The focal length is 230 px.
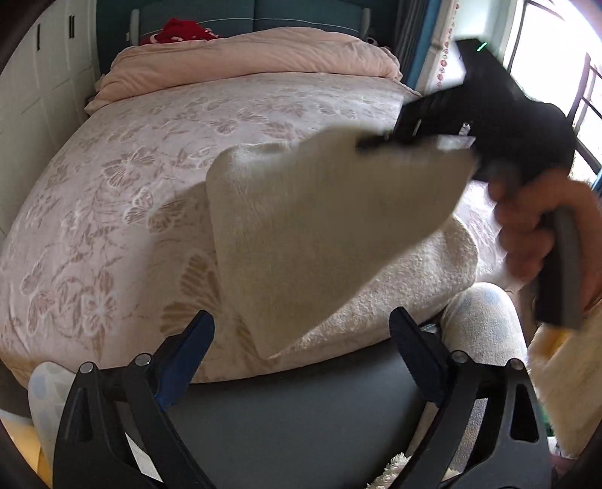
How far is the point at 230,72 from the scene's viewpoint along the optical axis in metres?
0.78

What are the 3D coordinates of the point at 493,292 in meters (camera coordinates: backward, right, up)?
(-0.239, 0.276, -0.069)

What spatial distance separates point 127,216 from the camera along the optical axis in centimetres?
27.4

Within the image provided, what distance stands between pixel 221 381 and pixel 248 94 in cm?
77.0

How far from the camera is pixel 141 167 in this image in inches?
13.76

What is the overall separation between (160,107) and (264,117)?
38.9 centimetres

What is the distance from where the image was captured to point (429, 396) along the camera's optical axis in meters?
0.06

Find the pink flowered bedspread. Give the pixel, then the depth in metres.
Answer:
(112, 196), 0.297 metres

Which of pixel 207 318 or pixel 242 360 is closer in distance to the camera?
pixel 207 318

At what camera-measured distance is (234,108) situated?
0.54 m

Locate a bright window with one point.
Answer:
[557, 57]

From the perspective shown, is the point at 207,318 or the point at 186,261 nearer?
the point at 207,318

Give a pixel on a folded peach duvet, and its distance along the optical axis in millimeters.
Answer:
[244, 57], 759 millimeters

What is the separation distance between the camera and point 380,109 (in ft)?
2.26

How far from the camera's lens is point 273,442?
0.15 m

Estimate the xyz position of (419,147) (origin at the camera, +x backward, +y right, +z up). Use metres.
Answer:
(-0.154, 0.094, 0.077)

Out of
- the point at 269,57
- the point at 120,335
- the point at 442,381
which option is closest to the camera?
the point at 442,381

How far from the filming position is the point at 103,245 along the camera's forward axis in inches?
9.35

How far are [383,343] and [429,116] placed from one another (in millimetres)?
228

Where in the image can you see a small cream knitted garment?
(313, 240)

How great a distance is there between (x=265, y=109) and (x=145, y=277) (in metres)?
0.53
